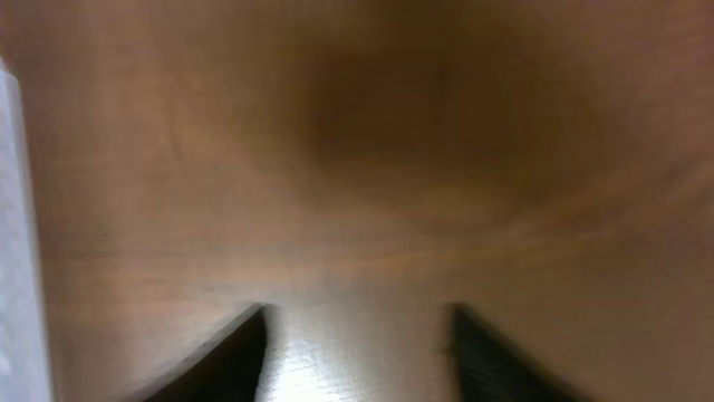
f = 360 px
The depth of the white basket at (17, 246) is 6.8 in.
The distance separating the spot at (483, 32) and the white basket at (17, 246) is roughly 10.3 in.
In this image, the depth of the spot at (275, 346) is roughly 7.5 in.
